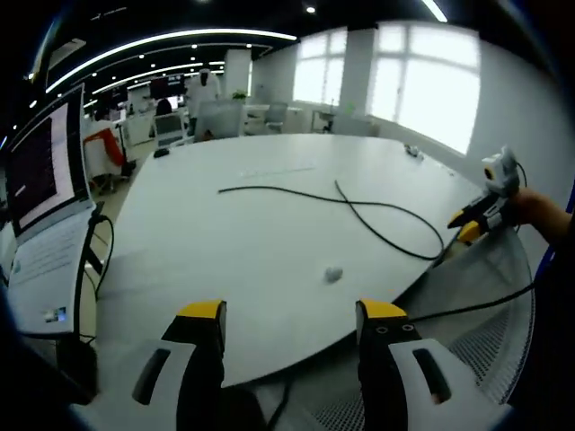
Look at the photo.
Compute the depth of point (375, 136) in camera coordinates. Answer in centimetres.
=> 237.3 cm
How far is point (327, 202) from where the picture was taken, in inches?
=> 21.7 in
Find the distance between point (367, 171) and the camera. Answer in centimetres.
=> 80.6 cm
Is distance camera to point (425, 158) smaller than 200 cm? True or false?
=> true
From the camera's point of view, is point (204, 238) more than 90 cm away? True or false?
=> false
